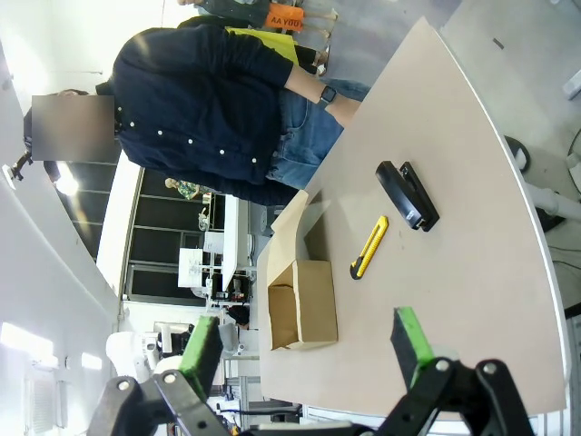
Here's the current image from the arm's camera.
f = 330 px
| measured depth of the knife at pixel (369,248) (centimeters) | 57 |
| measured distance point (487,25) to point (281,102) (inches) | 47 |
